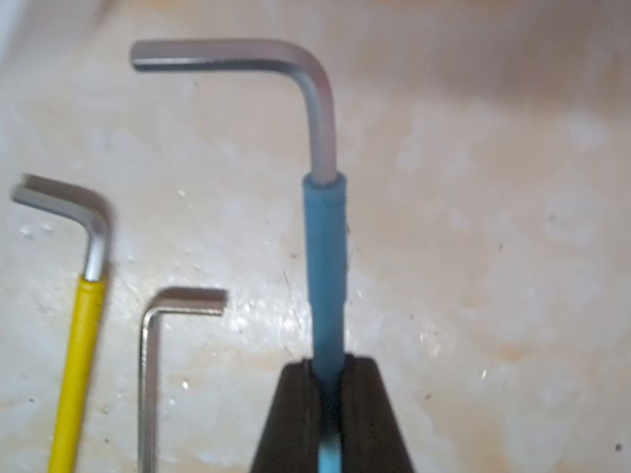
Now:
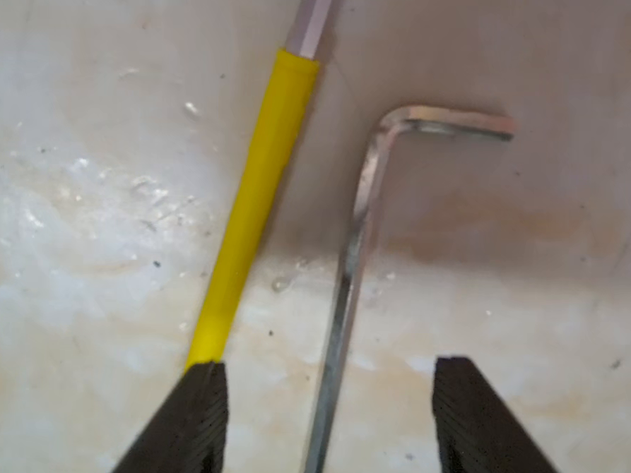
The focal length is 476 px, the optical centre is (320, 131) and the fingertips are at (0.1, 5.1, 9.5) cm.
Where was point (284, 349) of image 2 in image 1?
[116, 451]
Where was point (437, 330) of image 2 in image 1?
[211, 433]
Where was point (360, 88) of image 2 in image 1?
[134, 289]
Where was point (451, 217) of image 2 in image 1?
[205, 360]
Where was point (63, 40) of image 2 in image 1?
out of view
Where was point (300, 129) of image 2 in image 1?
[104, 314]
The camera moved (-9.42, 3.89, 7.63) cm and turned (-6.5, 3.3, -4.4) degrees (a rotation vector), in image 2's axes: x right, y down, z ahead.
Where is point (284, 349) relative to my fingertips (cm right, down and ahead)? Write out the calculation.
In image 1: (116, 451)
Lens distortion: small
Without the rotation = (116, 451) rotated by (6.5, -3.3, 4.4) degrees = (76, 369)
Disparity in x = 76 - 284 = -208 px
Pixels from centre = 76 - 320 = -244 px
Depth = (focal length · move right - pixels from centre · move ahead) / disparity = (476 · (-9.42) - (-244) · 7.63) / (-208) = (-4483.92 - (-1861.72)) / (-208) = -2622.2 / (-208) = 12.6 cm
Right of the camera ≈ -1.0 cm
Down from the camera ≈ 5.4 cm
From the fingertips = (right, down, depth) - fingertips = (-1.0, 5.4, 12.6) - (0.1, 5.1, 9.5) = (-1.1, 0.3, 3.1) cm
If I closed now, would that point be between the fingertips? no
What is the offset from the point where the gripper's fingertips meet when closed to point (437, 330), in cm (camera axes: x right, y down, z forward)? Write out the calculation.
In image 1: (211, 433)
Lens distortion: small
Without the rotation = (211, 433) rotated by (6.5, -3.3, 4.4) degrees = (169, 356)
Disparity in x = 169 - 437 = -268 px
Pixels from centre = 169 - 320 = -151 px
Depth = (focal length · move right - pixels from centre · move ahead) / disparity = (476 · (-9.42) - (-151) · 7.63) / (-268) = (-4483.92 - (-1152.13)) / (-268) = -3331.79 / (-268) = 12.4 cm
Right of the camera ≈ 3.0 cm
Down from the camera ≈ 4.8 cm
From the fingertips = (right, down, depth) - fingertips = (3.0, 4.8, 12.4) - (0.1, 5.1, 9.5) = (2.9, -0.3, 2.9) cm
If I closed now, would that point be between the fingertips? no
